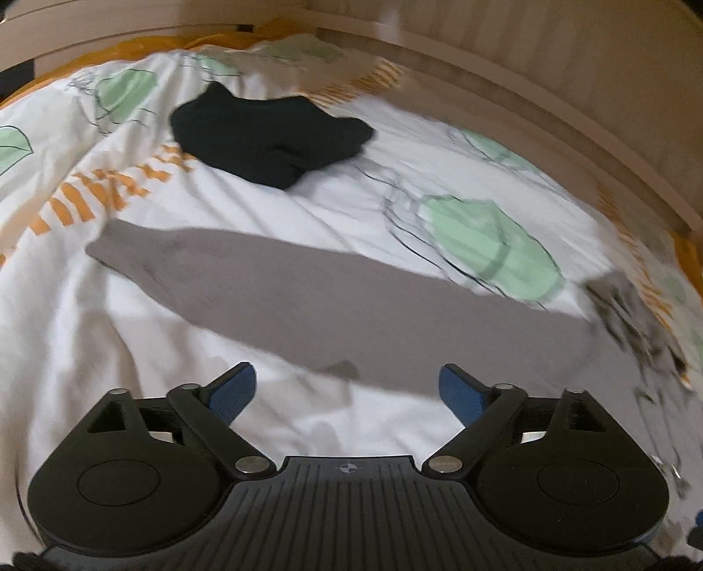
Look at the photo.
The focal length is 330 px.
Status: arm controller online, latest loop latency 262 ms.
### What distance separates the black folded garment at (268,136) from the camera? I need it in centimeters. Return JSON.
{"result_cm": 35.0}

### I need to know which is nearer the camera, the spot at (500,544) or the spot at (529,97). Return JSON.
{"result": "spot at (500,544)"}

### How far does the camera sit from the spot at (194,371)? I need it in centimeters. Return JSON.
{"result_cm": 18.2}

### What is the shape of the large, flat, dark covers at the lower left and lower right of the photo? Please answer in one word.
Round

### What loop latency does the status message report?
262 ms

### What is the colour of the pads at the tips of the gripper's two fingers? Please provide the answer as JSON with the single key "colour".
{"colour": "blue"}

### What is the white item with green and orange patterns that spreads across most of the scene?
It is a piece of patterned bedding fabric.

